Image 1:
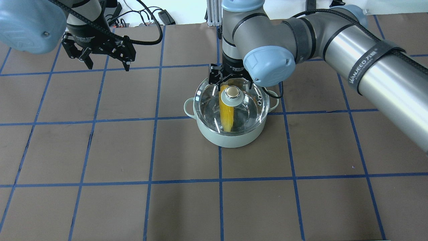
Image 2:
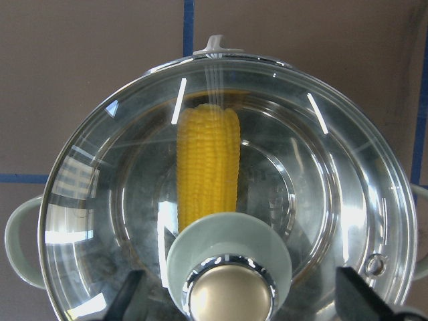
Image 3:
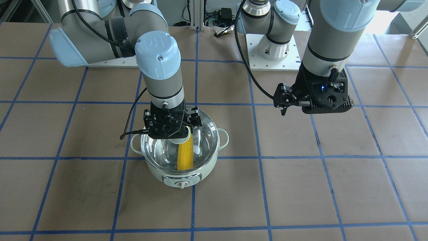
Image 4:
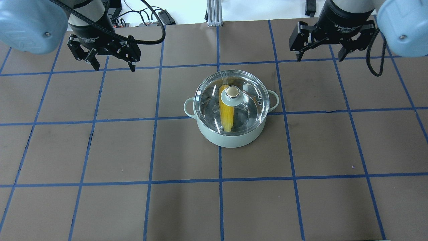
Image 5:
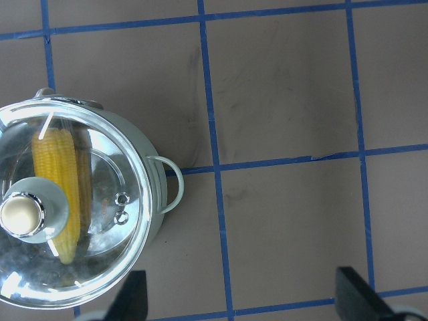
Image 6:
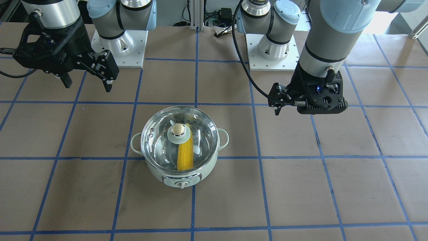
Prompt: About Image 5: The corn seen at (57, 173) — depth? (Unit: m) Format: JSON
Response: {"answer_m": 0.40}

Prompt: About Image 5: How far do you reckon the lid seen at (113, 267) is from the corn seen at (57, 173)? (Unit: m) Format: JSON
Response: {"answer_m": 0.14}

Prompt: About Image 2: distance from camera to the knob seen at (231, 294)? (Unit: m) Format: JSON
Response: {"answer_m": 0.14}

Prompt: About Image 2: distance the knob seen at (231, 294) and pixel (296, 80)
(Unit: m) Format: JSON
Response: {"answer_m": 0.13}

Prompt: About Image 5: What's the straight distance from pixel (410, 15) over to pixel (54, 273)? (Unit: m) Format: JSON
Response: {"answer_m": 0.66}

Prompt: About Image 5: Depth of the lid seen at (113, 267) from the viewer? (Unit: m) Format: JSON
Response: {"answer_m": 0.38}

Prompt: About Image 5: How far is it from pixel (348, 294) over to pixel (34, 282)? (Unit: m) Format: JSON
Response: {"answer_m": 0.40}

